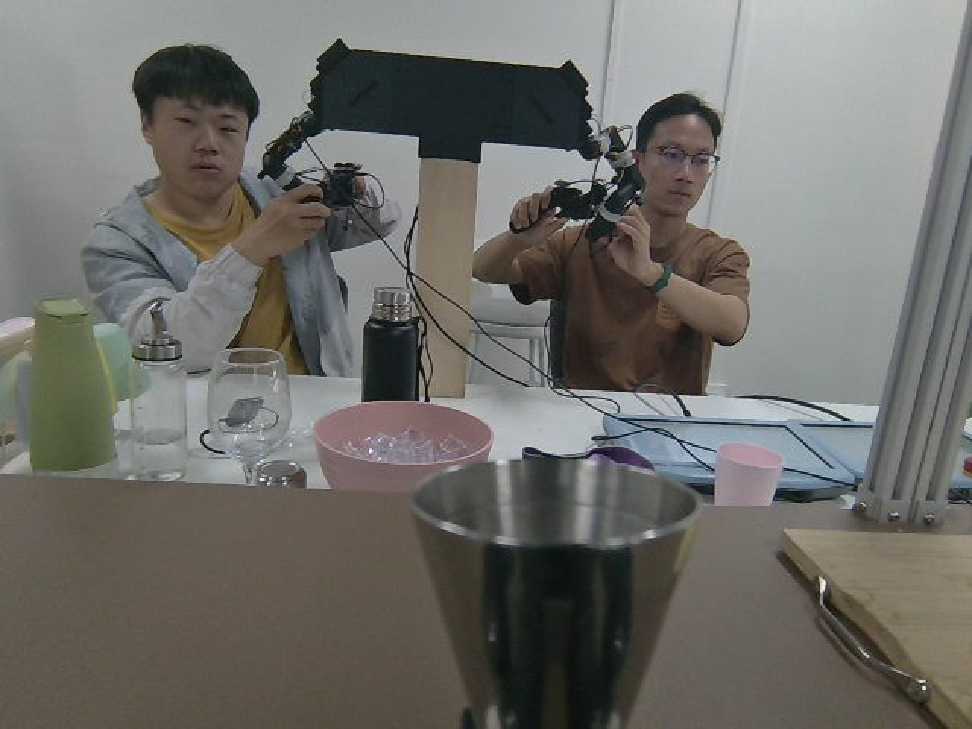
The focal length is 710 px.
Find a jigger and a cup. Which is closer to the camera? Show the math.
Jigger: at (555, 558), depth ≈ 16.4 cm
Cup: at (747, 467), depth ≈ 79.4 cm
Depths: 16.4 < 79.4
Closer: jigger
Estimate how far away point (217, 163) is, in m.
1.204
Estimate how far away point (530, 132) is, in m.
1.108
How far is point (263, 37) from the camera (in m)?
2.221
